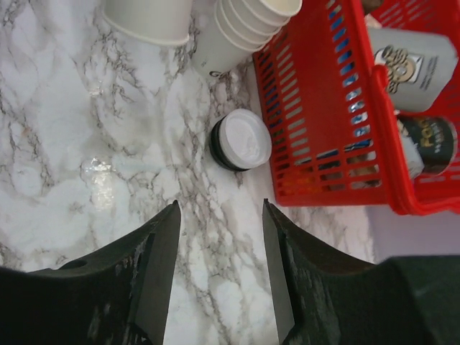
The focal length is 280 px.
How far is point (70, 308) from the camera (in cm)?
5.2
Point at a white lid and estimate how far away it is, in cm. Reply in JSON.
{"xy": [245, 138], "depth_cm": 44.1}
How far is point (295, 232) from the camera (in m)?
0.10
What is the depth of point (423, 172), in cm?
45.4
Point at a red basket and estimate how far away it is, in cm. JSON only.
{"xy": [328, 109], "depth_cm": 37.0}
